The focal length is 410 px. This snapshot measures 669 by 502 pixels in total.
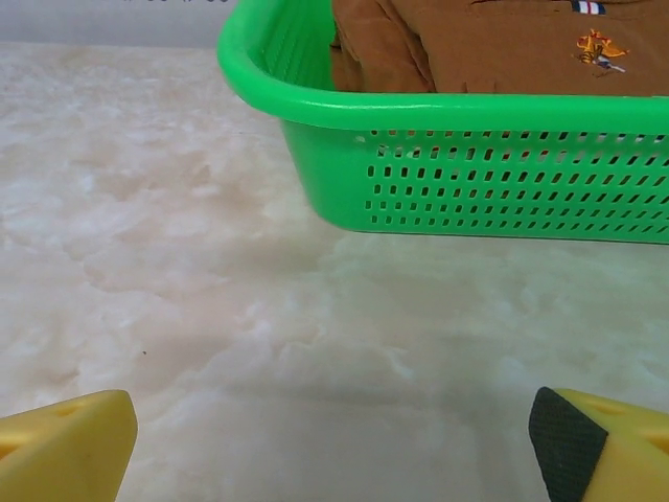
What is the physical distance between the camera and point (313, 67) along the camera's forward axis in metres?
0.27

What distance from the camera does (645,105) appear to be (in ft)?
0.44

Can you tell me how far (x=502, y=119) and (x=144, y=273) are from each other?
0.18 m

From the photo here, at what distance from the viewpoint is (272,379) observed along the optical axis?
6.94 inches

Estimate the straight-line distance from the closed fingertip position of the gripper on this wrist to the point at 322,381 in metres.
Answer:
0.08

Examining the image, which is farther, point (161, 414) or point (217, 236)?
point (217, 236)

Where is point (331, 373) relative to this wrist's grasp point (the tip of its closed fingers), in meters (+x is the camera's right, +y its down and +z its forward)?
(-0.002, 0.016, 0.084)

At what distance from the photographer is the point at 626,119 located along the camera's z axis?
13.6cm

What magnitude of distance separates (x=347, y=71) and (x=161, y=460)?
0.713 ft

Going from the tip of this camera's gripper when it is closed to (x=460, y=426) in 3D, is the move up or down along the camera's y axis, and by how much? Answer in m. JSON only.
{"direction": "down", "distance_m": 0.033}

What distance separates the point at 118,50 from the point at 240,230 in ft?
0.97

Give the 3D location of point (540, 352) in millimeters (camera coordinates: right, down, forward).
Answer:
(93, 44, 184)

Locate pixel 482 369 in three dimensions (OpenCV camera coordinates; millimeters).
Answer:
(65, 50, 179)

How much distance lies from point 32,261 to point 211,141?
13.6cm

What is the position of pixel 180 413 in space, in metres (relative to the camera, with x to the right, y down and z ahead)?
(-0.063, 0.064, 0.166)

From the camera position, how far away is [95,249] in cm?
22.6

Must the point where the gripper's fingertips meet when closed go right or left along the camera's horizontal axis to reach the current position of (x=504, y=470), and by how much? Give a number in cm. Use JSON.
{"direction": "right", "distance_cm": 6.3}

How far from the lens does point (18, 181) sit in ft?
0.87

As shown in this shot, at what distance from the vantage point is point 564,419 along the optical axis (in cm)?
8.2

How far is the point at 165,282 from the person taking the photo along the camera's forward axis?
0.21 meters

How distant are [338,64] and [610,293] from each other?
0.21 metres

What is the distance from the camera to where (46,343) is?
0.19 metres

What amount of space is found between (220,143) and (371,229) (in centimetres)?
13.7
